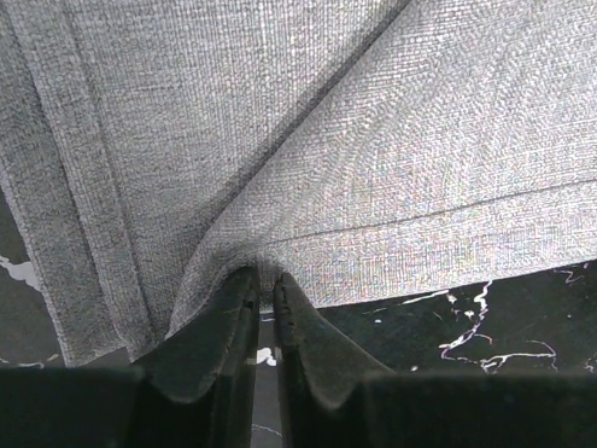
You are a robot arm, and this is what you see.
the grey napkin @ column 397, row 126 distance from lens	12.8 cm
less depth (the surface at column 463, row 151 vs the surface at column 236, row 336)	the surface at column 236, row 336
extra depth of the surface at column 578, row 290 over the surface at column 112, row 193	9.6 cm
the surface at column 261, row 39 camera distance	10.7 cm
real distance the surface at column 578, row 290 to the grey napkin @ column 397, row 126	13.1 cm
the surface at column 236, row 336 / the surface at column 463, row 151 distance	8.0 cm
